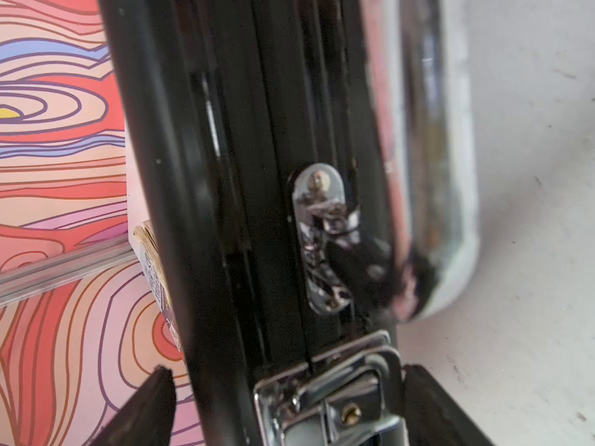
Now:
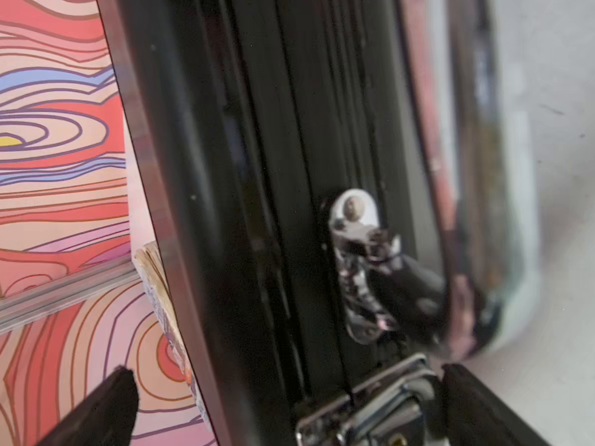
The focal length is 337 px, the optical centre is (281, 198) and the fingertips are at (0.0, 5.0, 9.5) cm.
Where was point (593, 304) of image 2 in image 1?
out of view
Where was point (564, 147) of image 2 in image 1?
[575, 111]
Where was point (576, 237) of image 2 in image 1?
[582, 200]
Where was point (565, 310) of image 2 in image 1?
[567, 273]
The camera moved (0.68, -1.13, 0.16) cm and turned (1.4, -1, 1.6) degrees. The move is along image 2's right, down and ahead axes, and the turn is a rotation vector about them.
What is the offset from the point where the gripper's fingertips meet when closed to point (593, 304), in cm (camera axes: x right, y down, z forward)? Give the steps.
Same point in image 1: out of view, so can't triangulate
Estimated depth ≈ 11.2 cm
Right of the camera ≈ 10.4 cm
Down from the camera ≈ 3.3 cm
From the fingertips = (right, down, depth) − fingertips = (10.4, 3.3, 11.2) − (0.0, 5.0, 9.5) = (10.4, -1.7, 1.7) cm
Between the fingers? no
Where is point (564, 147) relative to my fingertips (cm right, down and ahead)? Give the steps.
Same point in image 1: (575, 111)
Lens distortion: small
Without the rotation = (575, 111) rotated by (-1.4, 1, -1.6) degrees = (581, 110)
Disparity in y = 110 − 147 = -37 px
Pixels from centre = 110 − 198 = -88 px
Depth = (focal length × move down − pixels from centre × move ahead) ÷ disparity = (337 × (-1.13) − (-88) × 0.16) ÷ (-37) = (-380.81 − (-14.08)) ÷ (-37) = -366.73 ÷ (-37) = 9.9 cm
Right of the camera = (x − centre x) × depth ÷ focal length = (564 − 281) × 9.9 ÷ 337 = 8.3 cm
Down from the camera = (y − centre y) × depth ÷ focal length = (147 − 198) × 9.9 ÷ 337 = -1.5 cm
From the fingertips = (right, down, depth) − fingertips = (8.3, -1.5, 9.9) − (0.0, 5.0, 9.5) = (8.3, -6.5, 0.4) cm
Between the fingers? no
